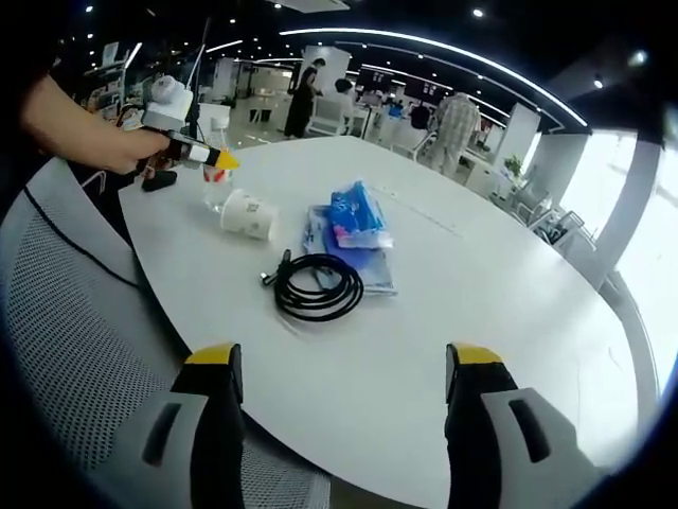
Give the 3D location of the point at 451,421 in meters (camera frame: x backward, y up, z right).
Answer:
(-0.064, -0.072, 0.046)

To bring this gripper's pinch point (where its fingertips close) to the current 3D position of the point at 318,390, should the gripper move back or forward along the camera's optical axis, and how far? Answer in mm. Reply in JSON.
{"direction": "forward", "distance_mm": 63}

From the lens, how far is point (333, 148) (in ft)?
2.820

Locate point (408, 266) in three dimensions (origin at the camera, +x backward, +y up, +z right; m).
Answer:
(-0.379, -0.029, 0.115)

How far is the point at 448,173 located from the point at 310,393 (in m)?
2.850

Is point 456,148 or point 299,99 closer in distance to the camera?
point 456,148

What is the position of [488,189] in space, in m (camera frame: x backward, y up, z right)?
(-2.525, 0.841, 2.022)

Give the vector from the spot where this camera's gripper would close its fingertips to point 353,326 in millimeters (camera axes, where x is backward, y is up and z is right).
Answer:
(-135, -38, 2)

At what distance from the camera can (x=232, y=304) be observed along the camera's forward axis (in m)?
0.242

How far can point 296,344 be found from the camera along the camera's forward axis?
0.747 feet

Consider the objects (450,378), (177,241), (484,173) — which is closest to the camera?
(450,378)

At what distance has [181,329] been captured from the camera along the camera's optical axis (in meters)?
0.194

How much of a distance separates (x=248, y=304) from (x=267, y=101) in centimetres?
551.8

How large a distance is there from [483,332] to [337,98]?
3.128m

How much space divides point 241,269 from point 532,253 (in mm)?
907

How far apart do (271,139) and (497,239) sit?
3.640 m

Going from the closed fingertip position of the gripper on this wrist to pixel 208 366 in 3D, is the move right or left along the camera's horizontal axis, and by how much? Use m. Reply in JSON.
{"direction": "left", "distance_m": 0.073}

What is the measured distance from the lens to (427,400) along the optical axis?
19.9cm

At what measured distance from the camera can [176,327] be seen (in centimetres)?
19.3

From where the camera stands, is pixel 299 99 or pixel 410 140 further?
pixel 299 99

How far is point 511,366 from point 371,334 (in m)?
0.248

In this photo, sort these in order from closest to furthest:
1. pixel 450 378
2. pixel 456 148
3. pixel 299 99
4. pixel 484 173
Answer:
pixel 450 378
pixel 456 148
pixel 484 173
pixel 299 99

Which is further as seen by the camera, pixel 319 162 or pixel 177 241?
pixel 319 162

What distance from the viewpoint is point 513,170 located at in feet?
8.391

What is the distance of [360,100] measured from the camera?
307.4 centimetres

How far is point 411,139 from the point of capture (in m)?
2.267

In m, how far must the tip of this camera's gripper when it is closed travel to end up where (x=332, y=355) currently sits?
0.118
